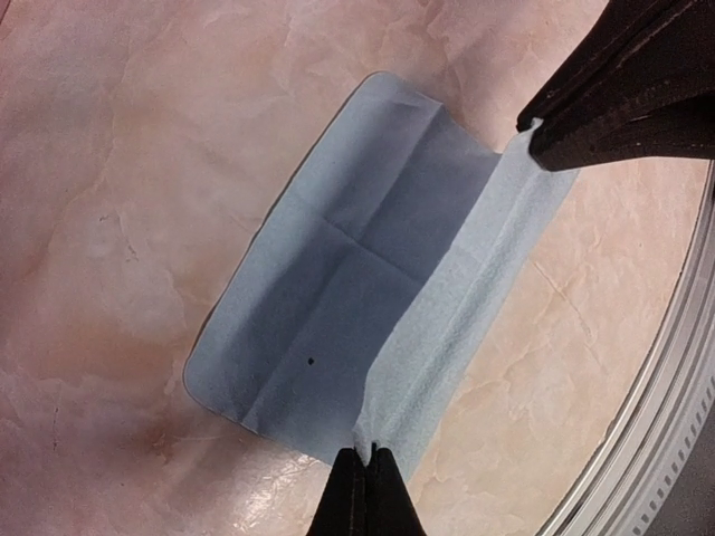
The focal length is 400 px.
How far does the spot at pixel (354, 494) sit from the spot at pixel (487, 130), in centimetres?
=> 14.0cm.
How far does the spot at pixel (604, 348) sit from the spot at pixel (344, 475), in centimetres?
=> 15.8cm.
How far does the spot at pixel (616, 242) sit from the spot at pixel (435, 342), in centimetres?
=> 13.3cm.
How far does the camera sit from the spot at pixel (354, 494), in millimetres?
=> 73mm.
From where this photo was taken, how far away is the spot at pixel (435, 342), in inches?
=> 4.3in.
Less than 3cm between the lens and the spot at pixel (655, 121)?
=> No.
